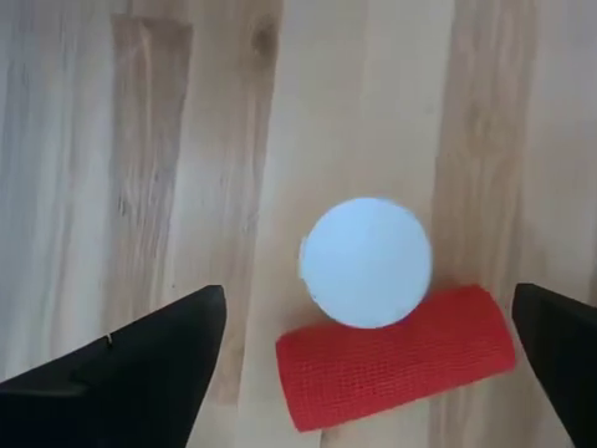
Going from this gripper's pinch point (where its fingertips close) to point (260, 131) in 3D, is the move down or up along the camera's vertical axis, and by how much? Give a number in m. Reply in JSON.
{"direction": "up", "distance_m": 0.067}

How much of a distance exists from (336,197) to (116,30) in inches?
5.45

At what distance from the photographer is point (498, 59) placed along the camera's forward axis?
201mm

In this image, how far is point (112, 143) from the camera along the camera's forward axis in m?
0.211

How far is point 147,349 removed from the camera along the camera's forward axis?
0.072 meters

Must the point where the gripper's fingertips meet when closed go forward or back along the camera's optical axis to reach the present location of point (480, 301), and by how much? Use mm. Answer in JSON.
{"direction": "forward", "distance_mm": 63}

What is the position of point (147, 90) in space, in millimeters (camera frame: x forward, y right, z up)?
(210, -75, 67)

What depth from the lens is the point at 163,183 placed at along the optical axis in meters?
0.210

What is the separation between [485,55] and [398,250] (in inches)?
5.52

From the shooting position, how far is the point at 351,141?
0.672 feet

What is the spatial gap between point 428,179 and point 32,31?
0.211 m

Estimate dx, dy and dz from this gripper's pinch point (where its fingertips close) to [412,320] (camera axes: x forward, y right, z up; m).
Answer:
(0.068, 0.030, -0.023)

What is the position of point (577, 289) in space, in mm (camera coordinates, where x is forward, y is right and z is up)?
(198, 148, -35)

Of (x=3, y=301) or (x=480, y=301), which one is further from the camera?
(x=3, y=301)

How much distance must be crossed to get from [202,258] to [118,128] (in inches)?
3.03

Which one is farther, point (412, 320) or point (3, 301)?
point (3, 301)

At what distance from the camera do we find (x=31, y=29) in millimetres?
213

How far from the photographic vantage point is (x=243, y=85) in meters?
0.208

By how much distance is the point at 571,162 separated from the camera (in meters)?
0.199

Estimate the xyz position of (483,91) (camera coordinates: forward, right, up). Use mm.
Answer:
(201, 96, 69)

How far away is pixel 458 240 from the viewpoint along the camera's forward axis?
0.662 ft

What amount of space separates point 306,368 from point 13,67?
0.205 meters

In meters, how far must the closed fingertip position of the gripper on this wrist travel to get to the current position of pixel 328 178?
0.107

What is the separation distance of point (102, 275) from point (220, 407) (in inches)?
3.51

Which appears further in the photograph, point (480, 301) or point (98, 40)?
point (98, 40)

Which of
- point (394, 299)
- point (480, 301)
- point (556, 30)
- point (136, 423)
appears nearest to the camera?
point (136, 423)

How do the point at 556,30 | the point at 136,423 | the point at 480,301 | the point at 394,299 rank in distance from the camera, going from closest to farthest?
1. the point at 136,423
2. the point at 394,299
3. the point at 480,301
4. the point at 556,30
